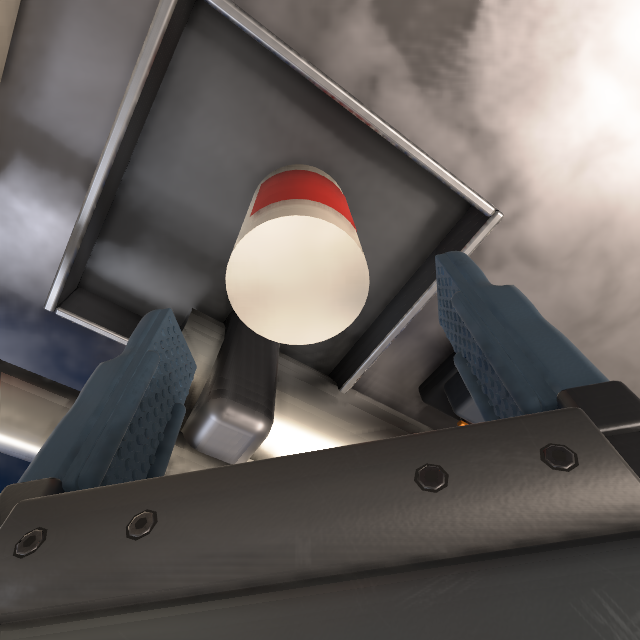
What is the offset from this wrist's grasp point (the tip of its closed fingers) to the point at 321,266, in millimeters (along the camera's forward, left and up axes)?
(-1, -5, 18)

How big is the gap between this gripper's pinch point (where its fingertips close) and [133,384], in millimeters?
65

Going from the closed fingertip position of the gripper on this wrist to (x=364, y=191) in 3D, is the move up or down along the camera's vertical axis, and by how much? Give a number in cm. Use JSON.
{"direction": "up", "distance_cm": 6.9}

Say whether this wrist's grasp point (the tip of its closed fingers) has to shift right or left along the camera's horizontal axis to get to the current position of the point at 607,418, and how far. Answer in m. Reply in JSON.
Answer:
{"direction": "right", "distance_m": 0.054}

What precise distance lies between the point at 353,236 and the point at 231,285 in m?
0.049

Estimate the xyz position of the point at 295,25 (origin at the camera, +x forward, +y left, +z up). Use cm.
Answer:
(19.5, 1.2, 13.8)

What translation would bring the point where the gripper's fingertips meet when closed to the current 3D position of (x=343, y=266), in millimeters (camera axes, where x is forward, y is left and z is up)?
(-1, -13, 18)

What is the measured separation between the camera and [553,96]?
0.214 meters

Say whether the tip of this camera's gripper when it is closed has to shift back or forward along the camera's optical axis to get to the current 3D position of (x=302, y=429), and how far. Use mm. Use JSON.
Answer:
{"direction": "forward", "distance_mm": 80}

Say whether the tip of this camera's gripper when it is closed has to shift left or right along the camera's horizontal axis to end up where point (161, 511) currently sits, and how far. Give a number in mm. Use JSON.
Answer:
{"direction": "left", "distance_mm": 20}

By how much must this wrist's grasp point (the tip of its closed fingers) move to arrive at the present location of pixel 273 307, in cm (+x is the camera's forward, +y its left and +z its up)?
(0.7, 1.4, 0.3)

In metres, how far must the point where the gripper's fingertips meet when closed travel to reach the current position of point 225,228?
0.108

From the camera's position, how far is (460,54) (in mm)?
203

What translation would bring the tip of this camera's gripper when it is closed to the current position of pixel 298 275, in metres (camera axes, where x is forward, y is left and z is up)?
(0.000, 0.004, 0.014)

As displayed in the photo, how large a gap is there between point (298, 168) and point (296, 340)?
9.4 cm

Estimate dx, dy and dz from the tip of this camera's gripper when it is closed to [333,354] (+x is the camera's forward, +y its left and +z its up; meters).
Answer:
(0.131, -0.014, -0.026)

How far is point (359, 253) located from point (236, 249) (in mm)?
44

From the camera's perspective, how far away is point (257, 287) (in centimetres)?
15.6

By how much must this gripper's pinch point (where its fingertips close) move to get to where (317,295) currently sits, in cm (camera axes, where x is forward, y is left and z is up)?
(0.5, -0.3, 0.7)

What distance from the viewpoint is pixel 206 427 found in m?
0.191
